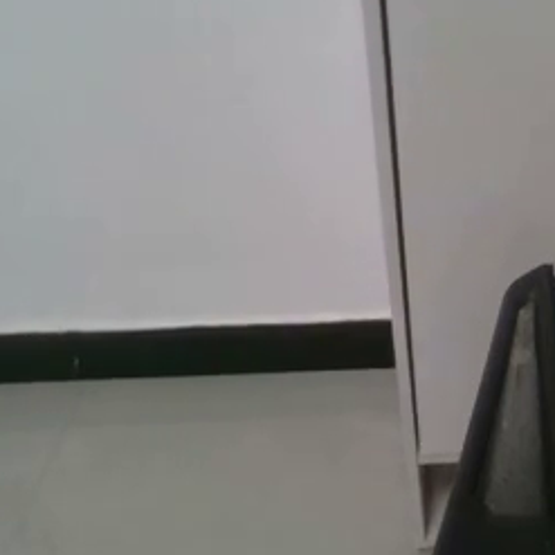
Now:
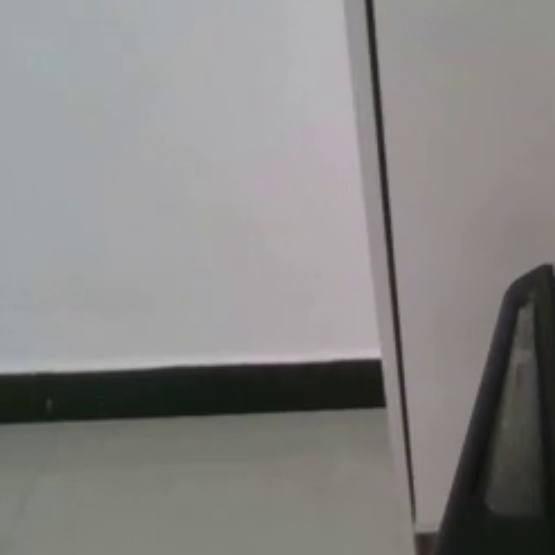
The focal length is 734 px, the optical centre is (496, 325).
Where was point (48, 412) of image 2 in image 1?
[74, 370]
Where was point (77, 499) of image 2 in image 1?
[103, 449]
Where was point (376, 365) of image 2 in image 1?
[385, 326]
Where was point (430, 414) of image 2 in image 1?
[432, 341]
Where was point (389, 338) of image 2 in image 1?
[396, 265]
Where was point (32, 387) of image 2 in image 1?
[60, 346]
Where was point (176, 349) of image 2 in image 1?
[194, 309]
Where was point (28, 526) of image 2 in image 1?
[58, 472]
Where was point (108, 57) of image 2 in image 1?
[137, 30]
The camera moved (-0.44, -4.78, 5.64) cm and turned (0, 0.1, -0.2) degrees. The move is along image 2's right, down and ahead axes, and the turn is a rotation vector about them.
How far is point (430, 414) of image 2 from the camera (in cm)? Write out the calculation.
Match in image 1: (432, 341)
Lens distortion: small
Corrected for the turn = (432, 341) rotated by (0, -0.1, 0.2) degrees = (431, 341)
Disparity in y = 341 - 414 = -73 px
Pixels from centre = 341 - 325 = 16 px
Depth = (focal length * move down - pixels from centre * move ahead) / disparity = (734 * (-4.78) - 16 * 5.64) / (-73) = (-3508.52 - 90.24) / (-73) = -3598.76 / (-73) = 49.3 cm
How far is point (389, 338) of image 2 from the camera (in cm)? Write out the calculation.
Match in image 1: (396, 265)
Lens distortion: small
Corrected for the turn = (396, 265) rotated by (0, -0.1, 0.2) degrees = (395, 265)
Disparity in y = 265 - 338 = -73 px
Pixels from centre = 265 - 325 = -60 px
Depth = (focal length * move down - pixels from centre * move ahead) / disparity = (734 * (-4.78) - (-60) * 5.64) / (-73) = (-3508.52 - (-338.4)) / (-73) = -3170.12 / (-73) = 43.4 cm
